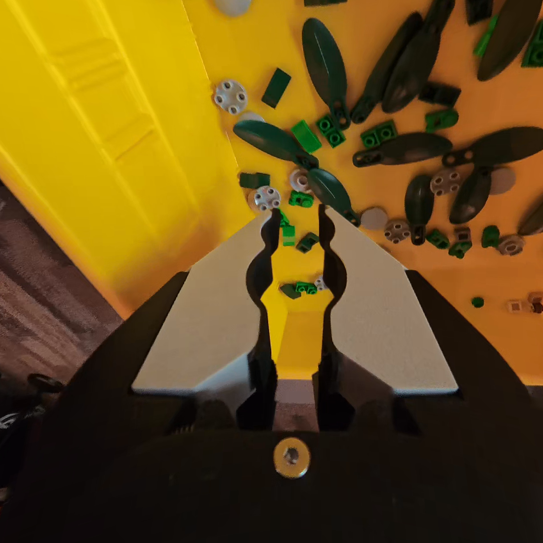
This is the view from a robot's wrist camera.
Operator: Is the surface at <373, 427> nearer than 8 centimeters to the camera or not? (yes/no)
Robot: yes
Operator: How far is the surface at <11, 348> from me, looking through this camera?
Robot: 222.4 centimeters
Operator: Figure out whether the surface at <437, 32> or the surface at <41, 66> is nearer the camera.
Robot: the surface at <41, 66>
